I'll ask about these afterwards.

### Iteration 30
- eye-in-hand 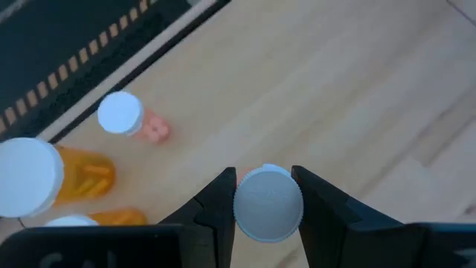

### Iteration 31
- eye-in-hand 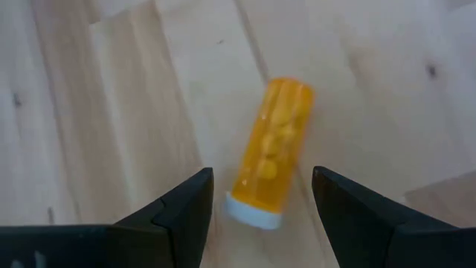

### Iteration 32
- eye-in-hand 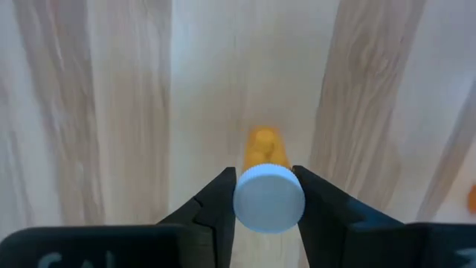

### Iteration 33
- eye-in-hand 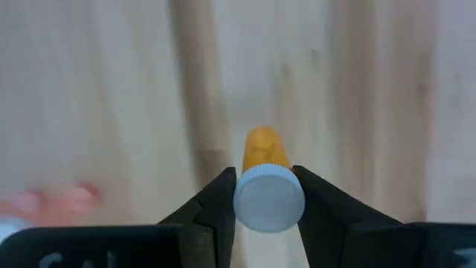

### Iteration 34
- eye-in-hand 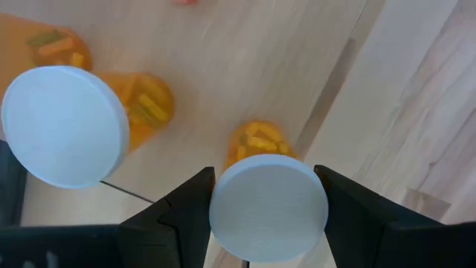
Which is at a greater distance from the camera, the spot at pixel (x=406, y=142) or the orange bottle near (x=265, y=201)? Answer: The spot at pixel (x=406, y=142)
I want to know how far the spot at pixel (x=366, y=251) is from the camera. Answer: 68 millimetres
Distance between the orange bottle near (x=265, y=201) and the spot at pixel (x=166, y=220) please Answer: 35 millimetres
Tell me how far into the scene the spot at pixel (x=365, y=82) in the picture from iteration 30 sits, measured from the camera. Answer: 200 millimetres
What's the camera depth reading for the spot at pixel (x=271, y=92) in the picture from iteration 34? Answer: 142 millimetres
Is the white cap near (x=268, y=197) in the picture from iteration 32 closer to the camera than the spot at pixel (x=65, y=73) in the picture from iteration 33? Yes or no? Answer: Yes
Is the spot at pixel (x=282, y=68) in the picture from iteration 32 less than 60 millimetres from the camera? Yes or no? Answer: No
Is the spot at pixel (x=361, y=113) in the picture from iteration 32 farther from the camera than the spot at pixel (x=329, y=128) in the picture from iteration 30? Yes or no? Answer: No
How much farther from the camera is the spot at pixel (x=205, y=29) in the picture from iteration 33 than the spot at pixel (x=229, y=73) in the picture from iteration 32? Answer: 66 millimetres
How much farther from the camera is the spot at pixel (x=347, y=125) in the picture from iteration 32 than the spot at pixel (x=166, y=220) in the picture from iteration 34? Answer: 87 millimetres
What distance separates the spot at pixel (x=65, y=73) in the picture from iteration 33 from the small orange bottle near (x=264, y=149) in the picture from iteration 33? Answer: 162 millimetres
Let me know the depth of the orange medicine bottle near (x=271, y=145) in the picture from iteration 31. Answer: 110 millimetres
